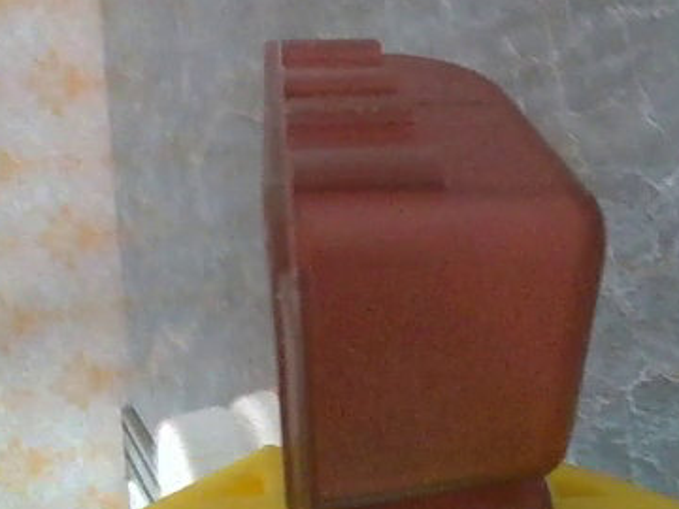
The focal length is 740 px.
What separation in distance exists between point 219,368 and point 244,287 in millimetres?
81

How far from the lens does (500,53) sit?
184mm

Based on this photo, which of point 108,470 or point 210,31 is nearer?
point 210,31

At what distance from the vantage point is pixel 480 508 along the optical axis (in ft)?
0.207

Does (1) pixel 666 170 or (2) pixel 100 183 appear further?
(2) pixel 100 183

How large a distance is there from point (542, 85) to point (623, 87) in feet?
0.084

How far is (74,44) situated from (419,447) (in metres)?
0.705

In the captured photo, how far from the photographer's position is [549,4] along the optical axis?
0.545 feet

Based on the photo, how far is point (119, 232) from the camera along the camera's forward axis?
66.7 cm

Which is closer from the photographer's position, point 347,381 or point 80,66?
point 347,381

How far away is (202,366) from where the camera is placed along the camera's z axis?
48.2 cm

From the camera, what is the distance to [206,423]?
0.648 feet

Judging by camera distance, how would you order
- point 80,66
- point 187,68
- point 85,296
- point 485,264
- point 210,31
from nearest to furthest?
point 485,264, point 210,31, point 187,68, point 80,66, point 85,296

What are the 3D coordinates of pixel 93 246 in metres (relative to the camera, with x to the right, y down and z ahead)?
(-0.230, -0.009, 0.724)

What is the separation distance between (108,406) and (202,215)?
1.301 ft

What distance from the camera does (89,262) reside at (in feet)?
2.385

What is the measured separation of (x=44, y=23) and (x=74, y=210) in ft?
0.552

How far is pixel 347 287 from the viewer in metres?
0.043

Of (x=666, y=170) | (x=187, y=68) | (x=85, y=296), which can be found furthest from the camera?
(x=85, y=296)

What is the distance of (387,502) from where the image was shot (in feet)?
0.202

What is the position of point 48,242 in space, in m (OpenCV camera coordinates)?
(-0.264, -0.012, 0.706)

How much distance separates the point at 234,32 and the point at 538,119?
21.7 centimetres

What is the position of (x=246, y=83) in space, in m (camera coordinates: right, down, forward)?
(-0.043, -0.081, 0.350)
